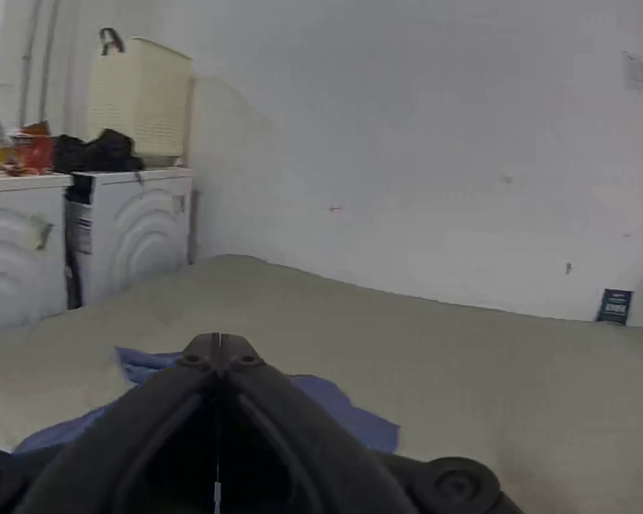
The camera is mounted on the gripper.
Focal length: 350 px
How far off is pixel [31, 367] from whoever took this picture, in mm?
approx. 499 mm

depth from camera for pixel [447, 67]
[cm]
approx. 107.5 cm

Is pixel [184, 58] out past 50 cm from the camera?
yes

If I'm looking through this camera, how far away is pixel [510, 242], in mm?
approx. 1179 mm

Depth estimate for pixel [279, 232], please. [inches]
approx. 54.6 in

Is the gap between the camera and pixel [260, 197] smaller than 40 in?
no

